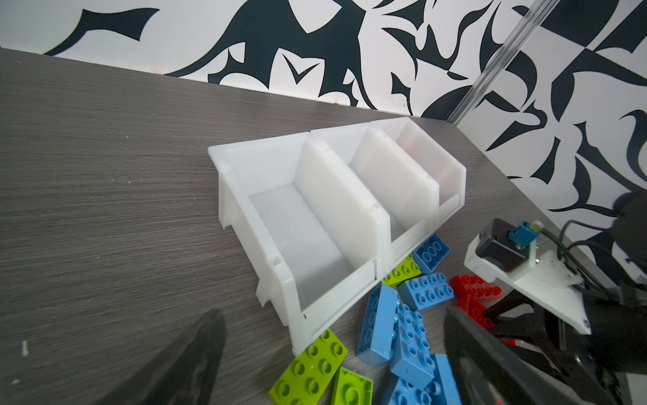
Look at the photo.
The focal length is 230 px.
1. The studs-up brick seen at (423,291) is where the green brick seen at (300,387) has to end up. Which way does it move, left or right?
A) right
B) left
A)
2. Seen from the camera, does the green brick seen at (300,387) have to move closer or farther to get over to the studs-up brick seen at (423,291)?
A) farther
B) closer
A)
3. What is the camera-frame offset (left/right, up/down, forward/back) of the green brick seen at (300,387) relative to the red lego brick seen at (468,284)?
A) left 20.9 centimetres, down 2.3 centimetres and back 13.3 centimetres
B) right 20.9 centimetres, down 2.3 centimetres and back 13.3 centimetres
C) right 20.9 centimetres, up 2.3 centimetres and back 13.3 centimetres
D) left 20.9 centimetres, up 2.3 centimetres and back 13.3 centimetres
A)
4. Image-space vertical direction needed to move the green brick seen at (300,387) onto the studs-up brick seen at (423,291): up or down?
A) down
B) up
B)
